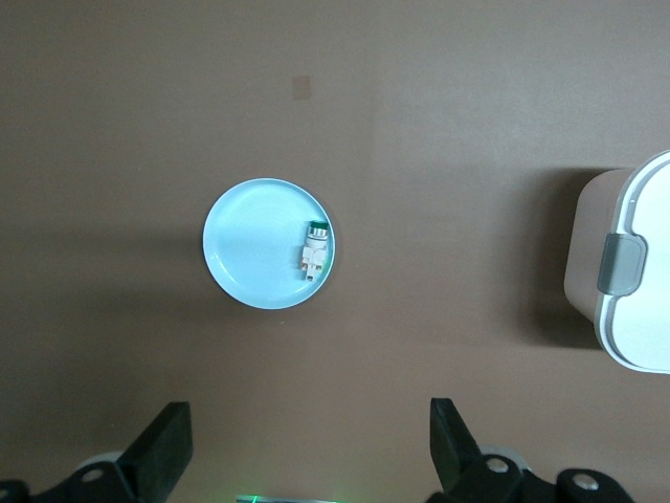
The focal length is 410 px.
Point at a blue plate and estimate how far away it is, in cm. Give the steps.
Position in the image: (257, 224)
Edges: (203, 243), (334, 243)
Span in pixels = 334 - 203 = 131 px
True span ≈ 18.5 cm
Depth = focal length · true span / span in pixels = 410 · 18.5 / 131 = 57.9 cm
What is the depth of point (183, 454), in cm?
14.3
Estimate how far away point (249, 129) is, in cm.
55.0
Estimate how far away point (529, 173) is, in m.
0.55
